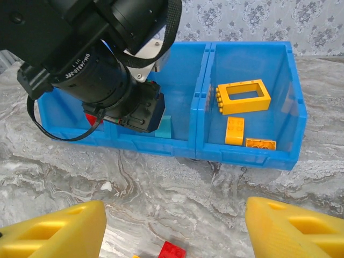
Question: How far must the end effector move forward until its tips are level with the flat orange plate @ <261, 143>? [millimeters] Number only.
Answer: 247

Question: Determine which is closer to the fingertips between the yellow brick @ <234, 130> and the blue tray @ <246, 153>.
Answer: blue tray

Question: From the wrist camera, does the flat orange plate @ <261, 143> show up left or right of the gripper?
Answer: right

